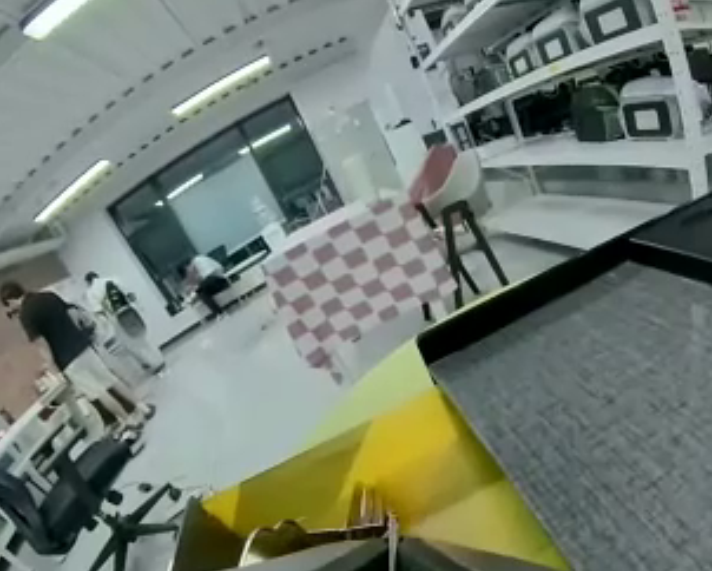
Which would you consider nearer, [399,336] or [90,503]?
[90,503]

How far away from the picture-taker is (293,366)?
2642 millimetres

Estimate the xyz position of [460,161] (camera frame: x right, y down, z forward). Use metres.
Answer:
(0.528, -0.656, 1.802)

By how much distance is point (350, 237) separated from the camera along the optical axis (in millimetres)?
1431

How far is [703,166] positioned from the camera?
0.866 meters

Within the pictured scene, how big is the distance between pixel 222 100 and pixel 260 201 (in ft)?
5.592

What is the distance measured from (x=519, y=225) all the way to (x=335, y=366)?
1809mm

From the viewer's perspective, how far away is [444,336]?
0.640 ft

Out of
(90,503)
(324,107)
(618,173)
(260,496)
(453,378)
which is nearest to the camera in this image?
(453,378)

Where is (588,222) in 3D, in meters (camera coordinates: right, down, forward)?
(1.438, -0.450, 1.996)

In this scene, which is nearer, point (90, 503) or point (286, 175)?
point (90, 503)

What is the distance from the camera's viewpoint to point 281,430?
6.238ft

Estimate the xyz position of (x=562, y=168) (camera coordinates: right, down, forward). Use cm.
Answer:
(160.2, -99.5, 257.9)

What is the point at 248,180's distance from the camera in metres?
5.698

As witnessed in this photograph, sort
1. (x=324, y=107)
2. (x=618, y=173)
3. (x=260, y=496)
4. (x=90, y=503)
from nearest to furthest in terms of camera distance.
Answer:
1. (x=260, y=496)
2. (x=90, y=503)
3. (x=618, y=173)
4. (x=324, y=107)

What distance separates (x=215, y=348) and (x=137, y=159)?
3.507 metres

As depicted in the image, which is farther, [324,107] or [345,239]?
[324,107]

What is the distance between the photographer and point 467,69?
564.0cm

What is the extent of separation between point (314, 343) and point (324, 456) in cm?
133.6

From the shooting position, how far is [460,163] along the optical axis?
5.882 ft

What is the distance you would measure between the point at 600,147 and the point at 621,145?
0.118 m

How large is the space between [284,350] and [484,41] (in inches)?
111.64

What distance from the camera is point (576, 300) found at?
0.188 m
